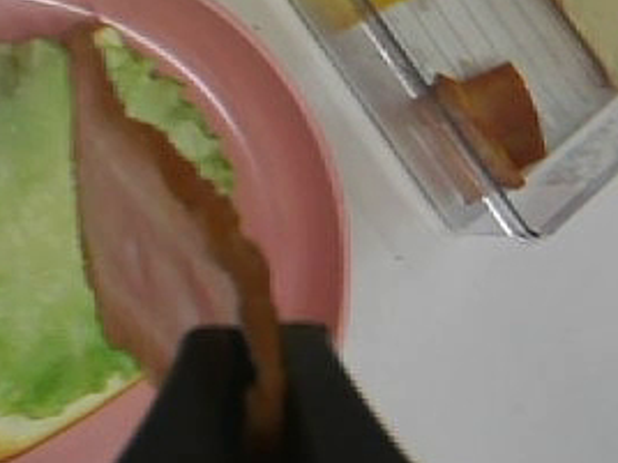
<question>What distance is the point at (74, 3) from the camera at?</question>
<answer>Depth: 15.0 in.</answer>
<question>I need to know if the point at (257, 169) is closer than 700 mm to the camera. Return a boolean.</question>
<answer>True</answer>
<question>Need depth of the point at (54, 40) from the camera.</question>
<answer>The depth is 14.7 in.</answer>
